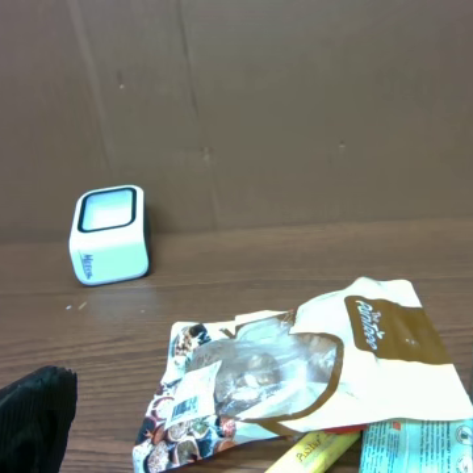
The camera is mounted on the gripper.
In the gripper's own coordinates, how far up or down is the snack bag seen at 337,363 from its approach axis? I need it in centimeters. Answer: Go 11.8 centimeters down.
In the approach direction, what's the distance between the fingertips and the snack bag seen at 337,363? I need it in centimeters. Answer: 14.3 centimeters or so.
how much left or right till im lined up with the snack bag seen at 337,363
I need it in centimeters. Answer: My estimate is 3.7 centimeters right.
